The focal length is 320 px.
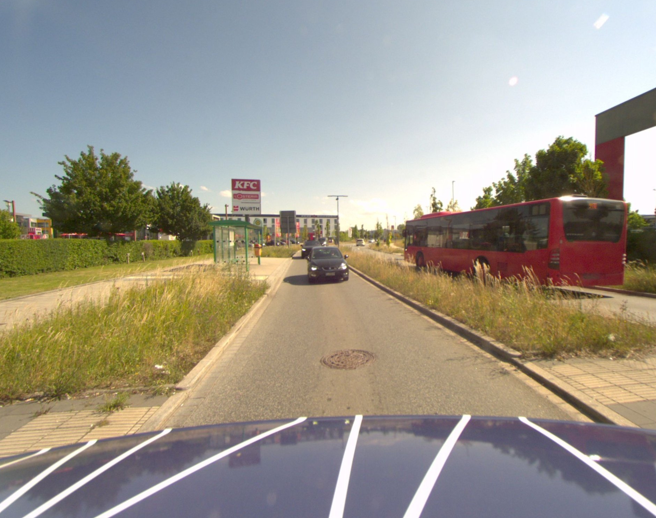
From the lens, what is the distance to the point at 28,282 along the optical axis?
12559 millimetres

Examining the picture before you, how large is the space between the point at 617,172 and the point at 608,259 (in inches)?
959

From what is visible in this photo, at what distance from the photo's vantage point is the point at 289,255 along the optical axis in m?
30.8

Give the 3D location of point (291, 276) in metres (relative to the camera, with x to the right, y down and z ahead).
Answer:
(-1.74, 0.91, 16.67)

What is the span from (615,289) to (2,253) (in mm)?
19563

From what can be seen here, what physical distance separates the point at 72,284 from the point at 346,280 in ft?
32.2

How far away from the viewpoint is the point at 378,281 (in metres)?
12.2

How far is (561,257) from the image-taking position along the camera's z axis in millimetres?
7761

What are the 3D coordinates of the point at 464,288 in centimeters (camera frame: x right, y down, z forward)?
(355, 75, 784)

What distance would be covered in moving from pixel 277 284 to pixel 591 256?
1093 cm

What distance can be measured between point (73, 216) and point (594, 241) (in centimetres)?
2261

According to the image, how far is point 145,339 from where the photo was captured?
493 centimetres

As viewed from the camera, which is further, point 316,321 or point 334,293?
point 334,293

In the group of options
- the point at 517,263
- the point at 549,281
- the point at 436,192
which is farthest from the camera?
the point at 436,192

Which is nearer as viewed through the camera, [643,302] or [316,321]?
[316,321]

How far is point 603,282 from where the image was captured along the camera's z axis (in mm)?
7436

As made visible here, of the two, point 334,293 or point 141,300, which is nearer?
point 141,300

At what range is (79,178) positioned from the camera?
730 inches

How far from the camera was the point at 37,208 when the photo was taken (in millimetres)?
18584

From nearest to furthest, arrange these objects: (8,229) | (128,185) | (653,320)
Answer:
(653,320) < (128,185) < (8,229)

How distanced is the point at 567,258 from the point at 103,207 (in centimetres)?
2057

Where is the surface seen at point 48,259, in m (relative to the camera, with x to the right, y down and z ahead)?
(-11.62, 0.02, 14.72)

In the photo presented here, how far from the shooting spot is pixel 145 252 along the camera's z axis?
74.2 ft
